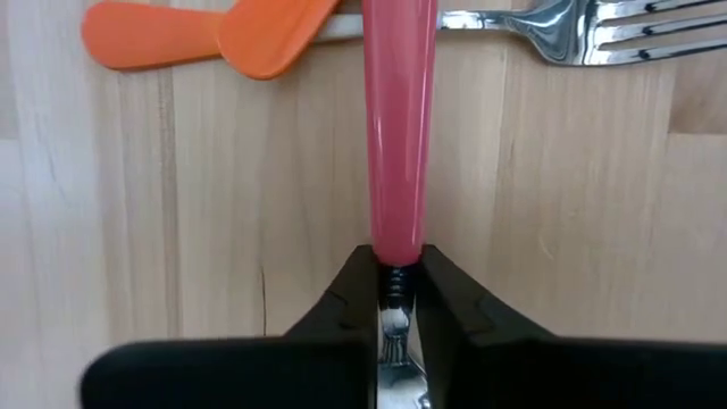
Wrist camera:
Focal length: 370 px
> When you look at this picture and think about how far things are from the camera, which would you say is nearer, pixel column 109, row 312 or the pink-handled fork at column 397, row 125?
The pink-handled fork at column 397, row 125.
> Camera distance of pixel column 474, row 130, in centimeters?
Around 10.2 cm.
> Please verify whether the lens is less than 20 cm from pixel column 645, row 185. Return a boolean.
True
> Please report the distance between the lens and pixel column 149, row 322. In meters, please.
Around 0.115 m.
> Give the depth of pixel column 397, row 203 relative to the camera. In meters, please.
Around 0.089 m.
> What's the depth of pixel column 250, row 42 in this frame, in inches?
Around 3.7 in.
